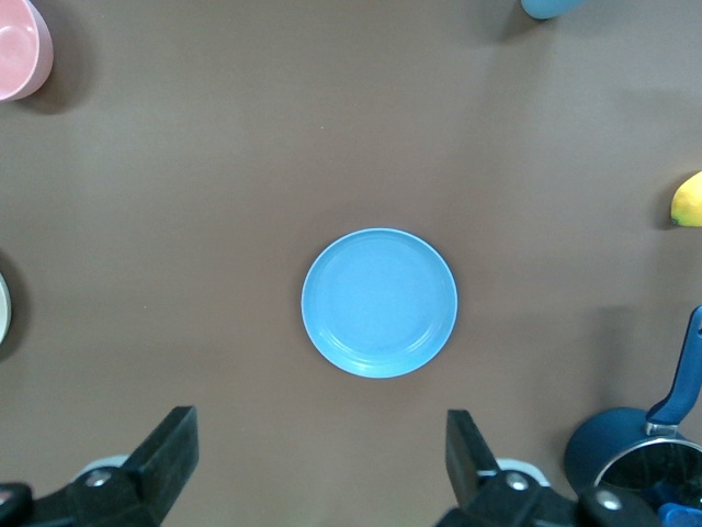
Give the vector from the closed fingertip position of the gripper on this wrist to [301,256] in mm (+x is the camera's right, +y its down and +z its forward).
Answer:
(-58, -71, 392)

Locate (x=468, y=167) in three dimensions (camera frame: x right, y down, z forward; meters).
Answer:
(0.144, -0.122, 0.529)

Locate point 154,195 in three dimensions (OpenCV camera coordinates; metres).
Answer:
(-0.257, -0.089, 0.544)

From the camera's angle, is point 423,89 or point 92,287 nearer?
point 423,89

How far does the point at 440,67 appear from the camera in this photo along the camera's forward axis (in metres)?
0.507

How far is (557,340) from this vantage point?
0.571m

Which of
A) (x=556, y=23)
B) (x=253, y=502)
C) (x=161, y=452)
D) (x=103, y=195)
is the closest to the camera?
(x=161, y=452)

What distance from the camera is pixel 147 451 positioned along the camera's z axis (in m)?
0.118

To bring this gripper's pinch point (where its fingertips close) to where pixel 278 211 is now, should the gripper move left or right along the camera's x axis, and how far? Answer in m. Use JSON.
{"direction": "left", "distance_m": 0.086}

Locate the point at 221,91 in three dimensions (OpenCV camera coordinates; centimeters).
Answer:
(-16.3, -21.3, 51.7)

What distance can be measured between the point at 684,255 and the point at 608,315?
12.1cm

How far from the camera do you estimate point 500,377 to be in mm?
583

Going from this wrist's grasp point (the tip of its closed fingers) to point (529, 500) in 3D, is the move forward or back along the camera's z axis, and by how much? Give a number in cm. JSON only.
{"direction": "back", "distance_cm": 6.7}

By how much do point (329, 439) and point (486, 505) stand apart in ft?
1.814

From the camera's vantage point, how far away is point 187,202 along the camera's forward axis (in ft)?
1.786

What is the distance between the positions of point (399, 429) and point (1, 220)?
1.990ft

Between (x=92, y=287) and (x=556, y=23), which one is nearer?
(x=556, y=23)

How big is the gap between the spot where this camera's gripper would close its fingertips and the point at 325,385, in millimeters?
441

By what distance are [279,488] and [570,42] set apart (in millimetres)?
711

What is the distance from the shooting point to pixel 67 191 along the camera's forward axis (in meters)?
0.544

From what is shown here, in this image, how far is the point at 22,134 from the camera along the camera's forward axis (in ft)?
1.744

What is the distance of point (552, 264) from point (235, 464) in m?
0.527

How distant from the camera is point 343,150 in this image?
528 mm

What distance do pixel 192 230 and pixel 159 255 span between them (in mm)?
58

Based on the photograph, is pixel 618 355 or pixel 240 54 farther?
pixel 618 355

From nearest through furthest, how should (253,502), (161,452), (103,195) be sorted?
(161,452), (103,195), (253,502)

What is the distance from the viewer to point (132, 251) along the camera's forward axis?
55.9 cm
